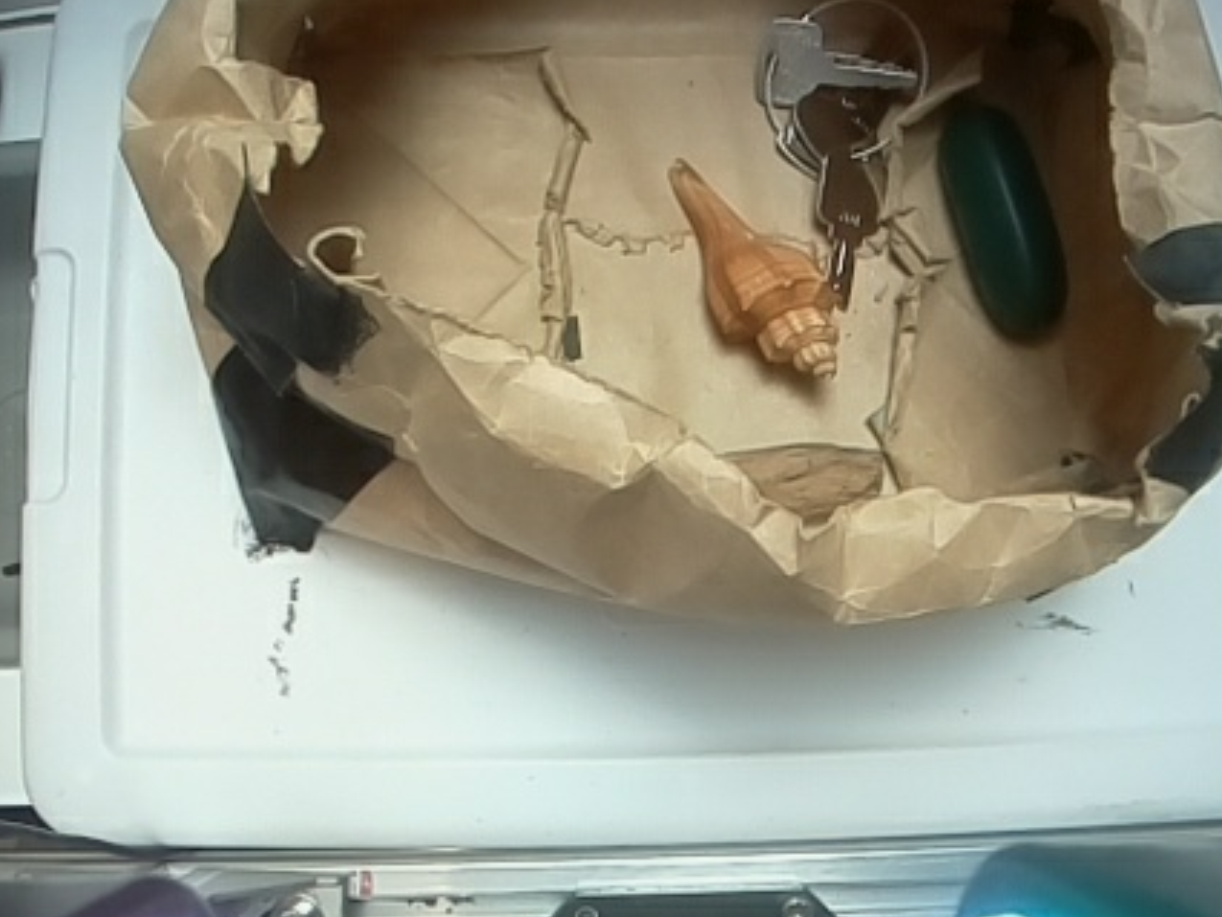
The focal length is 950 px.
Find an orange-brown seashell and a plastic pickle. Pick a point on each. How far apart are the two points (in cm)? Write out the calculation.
Orange-brown seashell: pixel (754, 274), depth: about 27.3 cm
Plastic pickle: pixel (1004, 219), depth: about 27.7 cm
Gap in the image plane: about 7.9 cm
Depth gap = 27.7 - 27.3 = 0.4 cm
Total distance = sqrt(gap in the image plane^2 + depth gap^2) = sqrt(7.9^2 + 0.4^2) = 7.9 cm
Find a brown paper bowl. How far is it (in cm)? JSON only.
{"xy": [559, 447], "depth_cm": 17.5}
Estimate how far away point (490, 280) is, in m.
0.30
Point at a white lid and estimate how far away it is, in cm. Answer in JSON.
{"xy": [642, 731], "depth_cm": 28.7}
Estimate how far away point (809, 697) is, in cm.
28.7
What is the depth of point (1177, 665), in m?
0.28
